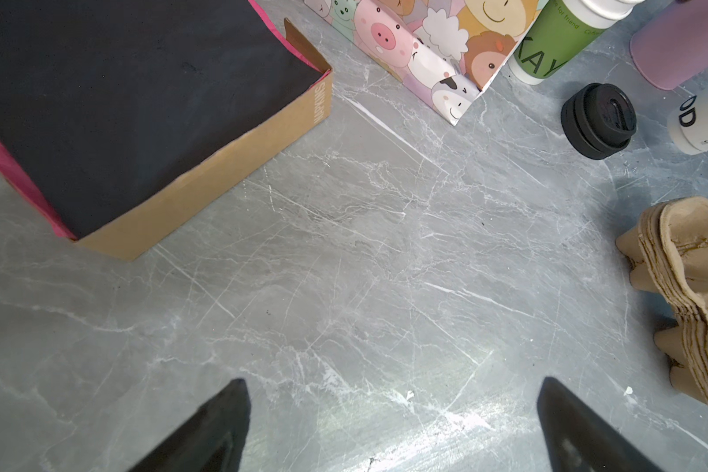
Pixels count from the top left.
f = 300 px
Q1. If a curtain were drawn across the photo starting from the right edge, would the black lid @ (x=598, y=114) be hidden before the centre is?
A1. Yes.

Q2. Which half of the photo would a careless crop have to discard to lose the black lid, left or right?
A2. Right.

